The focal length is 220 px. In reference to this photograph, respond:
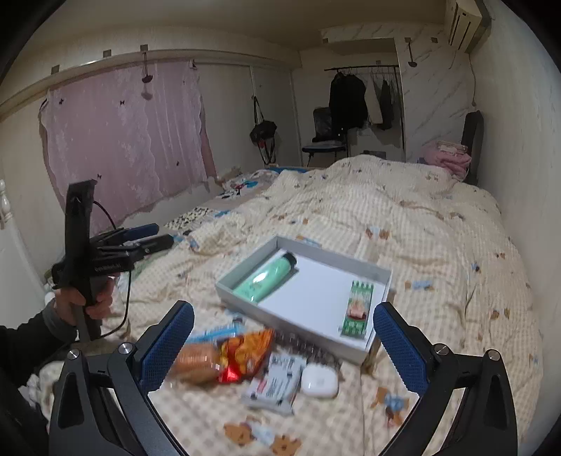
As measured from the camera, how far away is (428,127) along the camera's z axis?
1.477 m

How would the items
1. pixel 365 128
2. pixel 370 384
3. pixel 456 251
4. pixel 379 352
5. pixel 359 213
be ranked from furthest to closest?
pixel 365 128, pixel 359 213, pixel 456 251, pixel 379 352, pixel 370 384

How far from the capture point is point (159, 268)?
1.896 ft

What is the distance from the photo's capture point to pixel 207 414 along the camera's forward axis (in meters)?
0.163

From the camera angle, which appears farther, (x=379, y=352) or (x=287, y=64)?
(x=287, y=64)

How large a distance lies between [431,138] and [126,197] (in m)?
2.622

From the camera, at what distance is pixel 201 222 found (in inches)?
45.11

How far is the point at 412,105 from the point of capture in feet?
4.805

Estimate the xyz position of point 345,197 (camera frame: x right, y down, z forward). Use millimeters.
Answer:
(195, -132, 645)

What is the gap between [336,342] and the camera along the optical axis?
0.253m

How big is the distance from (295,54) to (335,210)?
9.027ft

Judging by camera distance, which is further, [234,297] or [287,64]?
[287,64]

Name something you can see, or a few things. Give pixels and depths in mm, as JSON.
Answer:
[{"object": "wrapped bun", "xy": [196, 361], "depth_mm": 212}, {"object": "orange snack bag", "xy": [251, 351], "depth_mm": 227}, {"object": "white shallow box", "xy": [245, 305], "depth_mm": 328}, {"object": "mint-green tube", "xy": [267, 279], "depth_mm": 388}, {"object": "green snack packet", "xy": [358, 310], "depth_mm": 320}, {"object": "white earbud case", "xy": [319, 381], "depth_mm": 210}]

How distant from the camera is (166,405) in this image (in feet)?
0.532

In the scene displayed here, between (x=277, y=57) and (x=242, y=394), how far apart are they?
111.03 inches

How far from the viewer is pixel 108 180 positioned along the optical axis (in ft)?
3.613

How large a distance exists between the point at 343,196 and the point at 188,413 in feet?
2.161

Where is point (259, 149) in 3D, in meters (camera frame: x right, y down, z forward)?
(-0.268, -1.027, 2.302)
